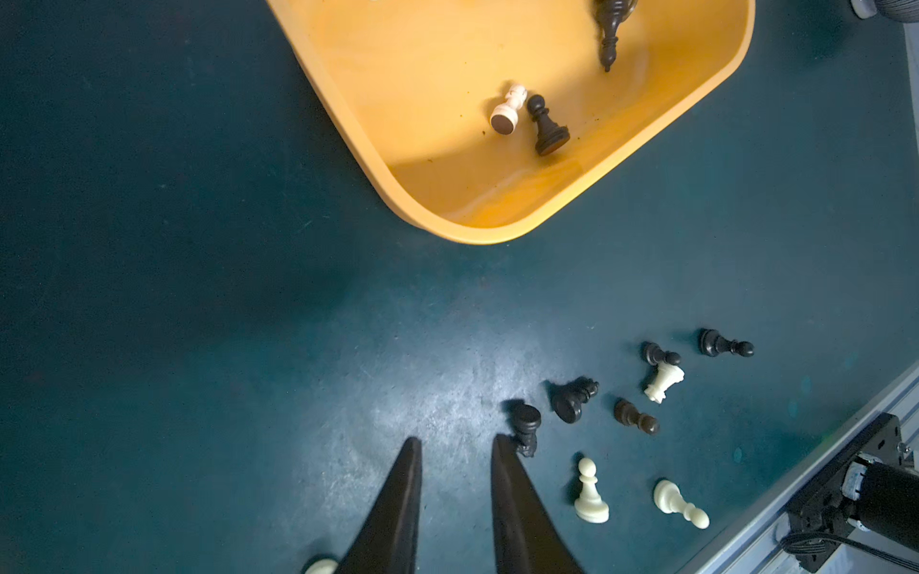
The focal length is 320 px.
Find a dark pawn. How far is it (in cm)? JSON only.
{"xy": [553, 136], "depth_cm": 19.0}
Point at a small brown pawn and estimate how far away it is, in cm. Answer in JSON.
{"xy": [627, 413], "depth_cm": 22.7}
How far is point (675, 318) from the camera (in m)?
0.252
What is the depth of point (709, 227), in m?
0.264
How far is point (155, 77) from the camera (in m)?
0.142
